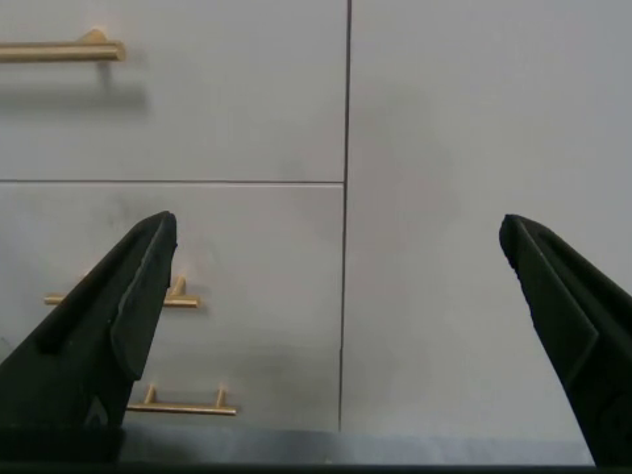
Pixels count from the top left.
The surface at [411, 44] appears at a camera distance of 28.7 cm.
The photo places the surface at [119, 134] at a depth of 33.5 cm.
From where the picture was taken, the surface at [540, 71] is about 30.1 cm away.
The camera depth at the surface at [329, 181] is 37.0 cm.
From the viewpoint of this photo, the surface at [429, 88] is 31.0 cm away.
